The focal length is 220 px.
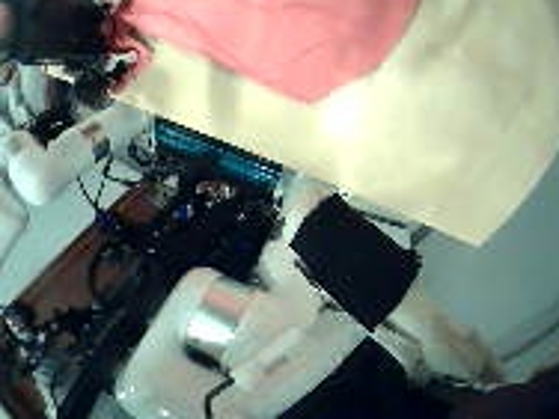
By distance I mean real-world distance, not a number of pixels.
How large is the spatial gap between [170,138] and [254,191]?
0.770 ft

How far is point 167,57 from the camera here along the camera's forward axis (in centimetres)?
27.1

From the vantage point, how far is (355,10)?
17.6 cm

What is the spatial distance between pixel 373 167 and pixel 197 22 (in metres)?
0.327

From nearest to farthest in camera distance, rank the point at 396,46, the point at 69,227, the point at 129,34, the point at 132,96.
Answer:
the point at 396,46
the point at 129,34
the point at 132,96
the point at 69,227

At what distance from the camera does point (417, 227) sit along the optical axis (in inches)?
52.64

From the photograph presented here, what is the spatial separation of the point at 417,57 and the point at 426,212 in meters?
0.242

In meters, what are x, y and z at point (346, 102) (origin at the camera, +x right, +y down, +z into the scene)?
(0.091, -0.131, 0.266)

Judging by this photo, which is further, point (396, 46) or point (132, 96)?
point (132, 96)

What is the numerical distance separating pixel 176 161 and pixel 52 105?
1.112 metres

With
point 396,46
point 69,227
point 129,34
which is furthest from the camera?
point 69,227

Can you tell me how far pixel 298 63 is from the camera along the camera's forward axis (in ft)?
0.770

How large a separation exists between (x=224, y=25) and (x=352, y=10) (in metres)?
0.161

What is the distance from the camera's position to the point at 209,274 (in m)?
0.257

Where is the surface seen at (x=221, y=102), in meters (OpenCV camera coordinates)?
(-0.087, -0.165, 0.312)

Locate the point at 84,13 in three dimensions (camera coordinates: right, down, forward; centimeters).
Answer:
(-27.6, -27.5, 15.7)

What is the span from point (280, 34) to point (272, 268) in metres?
0.288

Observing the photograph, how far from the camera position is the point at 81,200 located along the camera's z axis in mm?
1332

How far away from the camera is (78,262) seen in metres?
1.159

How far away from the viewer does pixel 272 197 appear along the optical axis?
50.3cm

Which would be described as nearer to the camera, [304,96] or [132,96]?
[304,96]

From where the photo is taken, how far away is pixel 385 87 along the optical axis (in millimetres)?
239

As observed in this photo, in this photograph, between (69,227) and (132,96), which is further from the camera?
(69,227)
